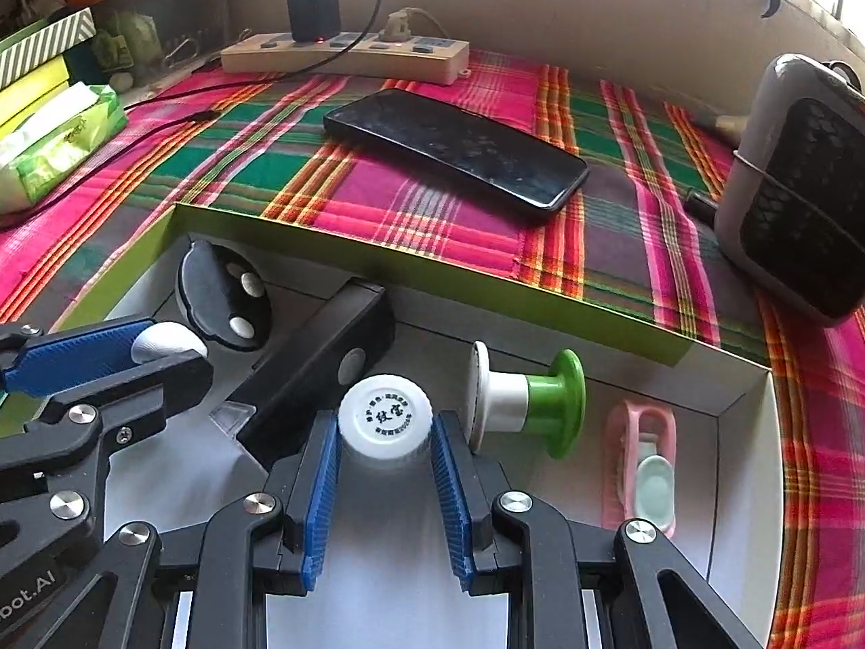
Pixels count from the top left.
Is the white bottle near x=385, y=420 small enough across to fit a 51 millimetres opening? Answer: Yes.
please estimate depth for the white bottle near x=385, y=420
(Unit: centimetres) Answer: The white bottle near x=385, y=420 sits about 11.3 centimetres away.
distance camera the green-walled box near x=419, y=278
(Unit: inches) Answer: The camera is 5.3 inches from the green-walled box near x=419, y=278.
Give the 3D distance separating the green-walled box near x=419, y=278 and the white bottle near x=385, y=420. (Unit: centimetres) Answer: Approximately 4.8 centimetres.
